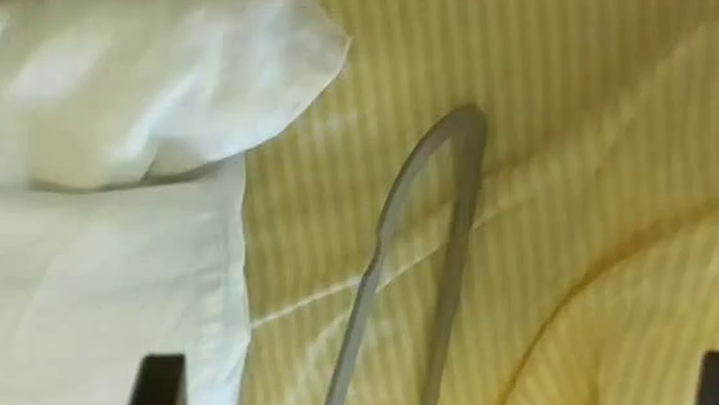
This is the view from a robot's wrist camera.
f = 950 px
From where the camera stands, is the point at 110,202 or the point at 611,152 closer? The point at 110,202.
Depth to the point at 137,252, please. A rough figure will do. About 0.27 m.
What's the range from the camera to the point at 287,232? A rough figure will do. About 0.44 m.
